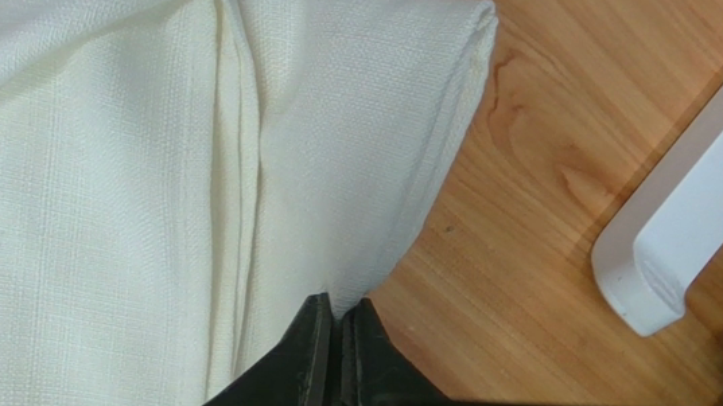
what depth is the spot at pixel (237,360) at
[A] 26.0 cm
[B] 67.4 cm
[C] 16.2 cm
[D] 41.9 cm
C

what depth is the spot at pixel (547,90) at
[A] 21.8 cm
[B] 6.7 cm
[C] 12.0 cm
A

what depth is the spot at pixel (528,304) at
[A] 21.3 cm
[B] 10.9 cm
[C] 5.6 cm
A

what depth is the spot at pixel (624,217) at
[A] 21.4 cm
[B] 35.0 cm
A

